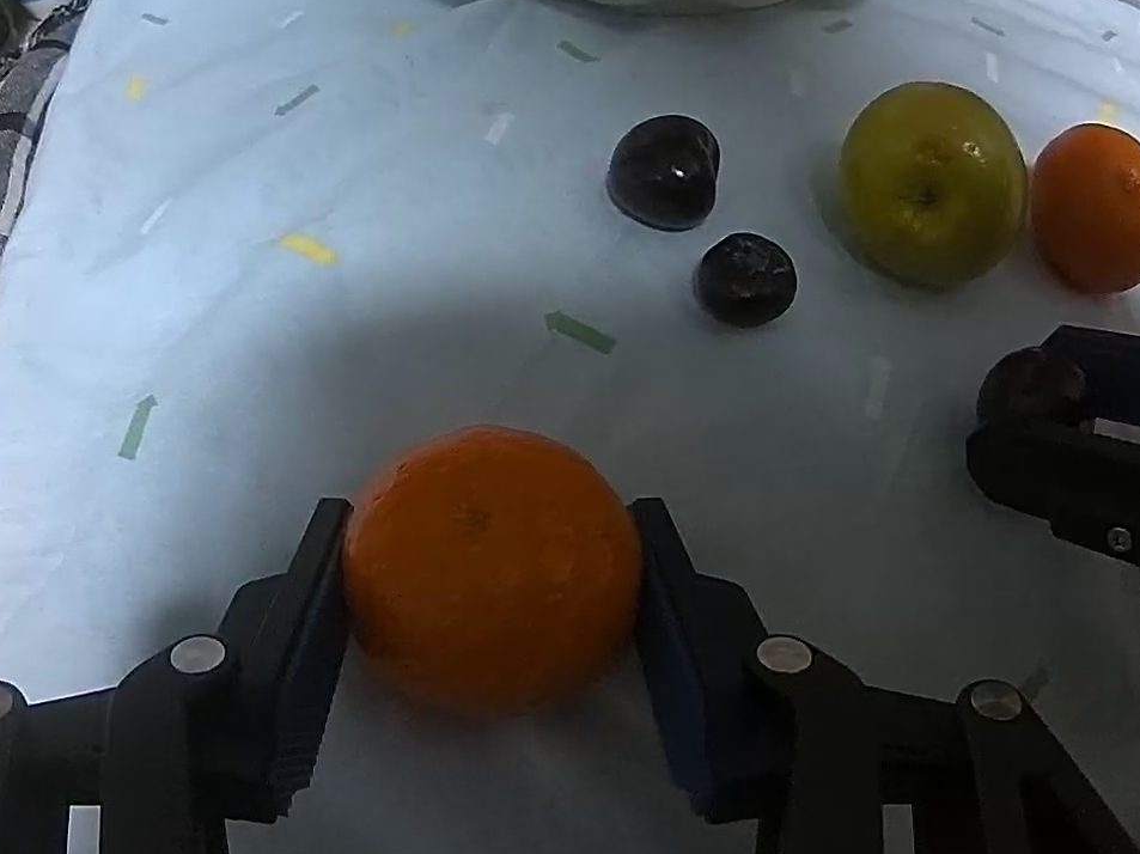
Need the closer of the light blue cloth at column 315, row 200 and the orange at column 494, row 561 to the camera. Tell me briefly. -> The closer one is the orange.
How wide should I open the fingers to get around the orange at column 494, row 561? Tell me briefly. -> 4.1 centimeters or so.
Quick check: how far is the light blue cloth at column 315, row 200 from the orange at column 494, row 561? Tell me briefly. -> Looks like 11.7 centimeters.
